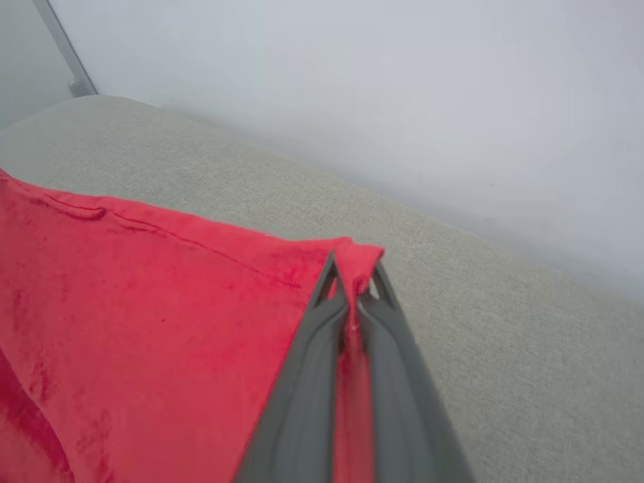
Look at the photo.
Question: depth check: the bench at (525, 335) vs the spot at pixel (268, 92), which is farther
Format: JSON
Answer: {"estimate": "spot at pixel (268, 92)"}

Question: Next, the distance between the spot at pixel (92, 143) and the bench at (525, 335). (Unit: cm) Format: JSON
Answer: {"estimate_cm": 61.9}

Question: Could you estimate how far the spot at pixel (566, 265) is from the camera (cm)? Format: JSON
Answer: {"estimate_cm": 47.4}

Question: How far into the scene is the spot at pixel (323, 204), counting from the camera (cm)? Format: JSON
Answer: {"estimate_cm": 40.8}

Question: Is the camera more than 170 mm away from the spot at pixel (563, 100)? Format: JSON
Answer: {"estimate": true}

